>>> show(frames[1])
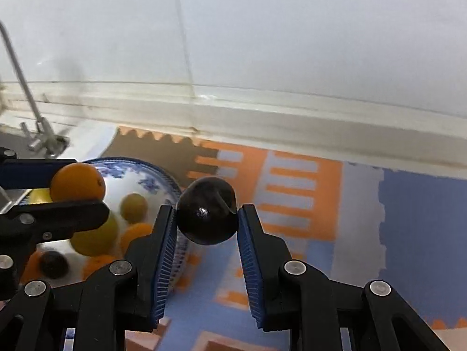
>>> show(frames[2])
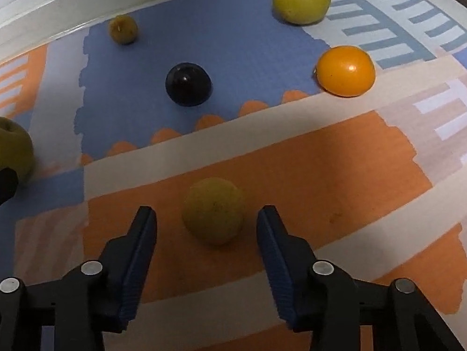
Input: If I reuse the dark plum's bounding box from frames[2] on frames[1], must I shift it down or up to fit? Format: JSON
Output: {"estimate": "down"}
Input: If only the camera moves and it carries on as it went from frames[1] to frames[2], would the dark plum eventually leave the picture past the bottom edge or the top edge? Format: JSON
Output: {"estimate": "the top edge"}
